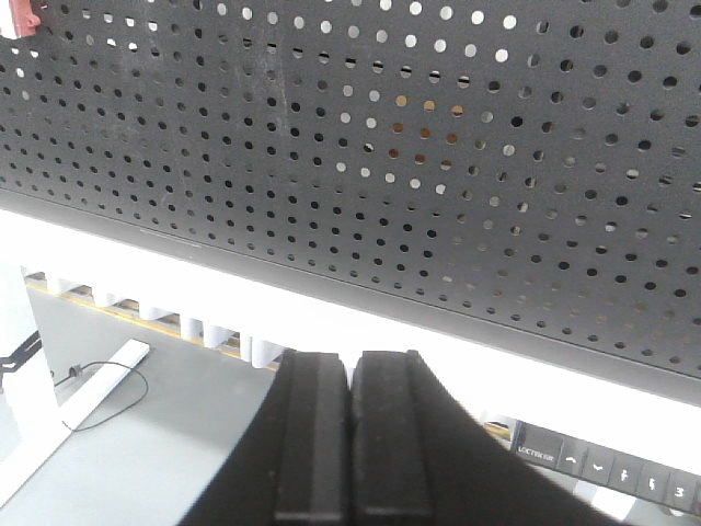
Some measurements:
**Estimate the real-world distance between the surface at (651, 196) and the surface at (677, 130). (Unit: m) Answer in a sentence.**
The real-world distance between the surface at (651, 196) and the surface at (677, 130) is approximately 0.036 metres.

**Estimate the real-world distance between the surface at (333, 218) and the surface at (165, 504). (Unit: m) Answer in a sentence.**
The real-world distance between the surface at (333, 218) and the surface at (165, 504) is approximately 1.009 metres.

**Estimate the real-world distance between the surface at (358, 135) and the surface at (402, 143). (Unit: m) Answer in a sentence.**
The real-world distance between the surface at (358, 135) and the surface at (402, 143) is approximately 0.027 metres.

**Estimate depth: the surface at (402, 143). (Unit: m) Answer in a sentence.**
From where the picture was taken, the surface at (402, 143) is about 0.316 metres away.

